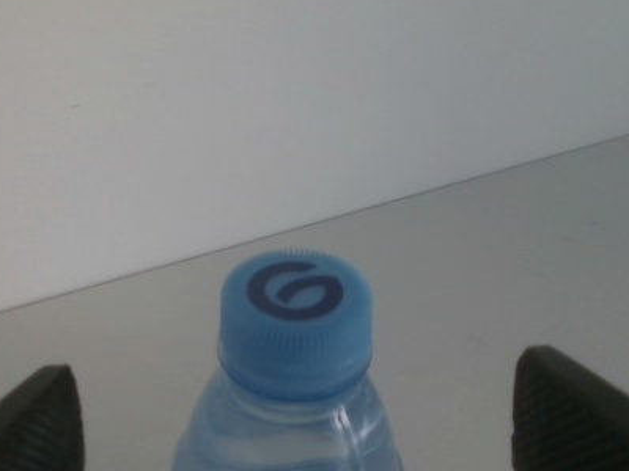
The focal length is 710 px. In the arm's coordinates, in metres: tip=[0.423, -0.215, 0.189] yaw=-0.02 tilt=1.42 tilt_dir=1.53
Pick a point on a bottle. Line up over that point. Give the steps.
Bottle: pixel (294, 391)
Going straight down, the gripper lands: below the image
Error right in the image ≈ 0.018 m
Error up in the image ≈ 0.173 m
Image right, in the arm's axes = (cos(yaw), sin(yaw)) = (cos(-0.02), sin(-0.02)) = (1.000, -0.020)
Image up, in the arm's axes = (-sin(yaw), cos(yaw)) = (0.020, 1.000)
Move = error right · image right + error up · image up = 0.018 · (1.000, -0.020) + 0.173 · (0.020, 1.000) = (0.021, 0.173) m
New position = tip + move = (0.423, -0.215) + (0.021, 0.173) = (0.444, -0.042) m
Length of the move = √(0.021² + 0.173²) = 0.174 m
Already lined up (within 0.02 m)? 0.174 ≥ 0.02, so no
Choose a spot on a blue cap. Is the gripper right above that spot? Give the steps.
Blue cap: pixel (297, 299)
Going straight down, the gripper lands: below the image
Error right in the image ≈ 0.021 m
Error up in the image ≈ 0.248 m
Image right, in the arm's axes = (cos(yaw), sin(yaw)) = (cos(-0.02), sin(-0.02)) = (1.000, -0.020)
Image up, in the arm's axes = (-sin(yaw), cos(yaw)) = (0.020, 1.000)
Move = error right · image right + error up · image up = 0.021 · (1.000, -0.020) + 0.248 · (0.020, 1.000) = (0.026, 0.248) m
New position = tip + move = (0.423, -0.215) + (0.026, 0.248) = (0.449, 0.033) m
Length of the move = √(0.026² + 0.248²) = 0.249 m
Lined up (within 0.02 m)? 0.249 ≥ 0.02, so no
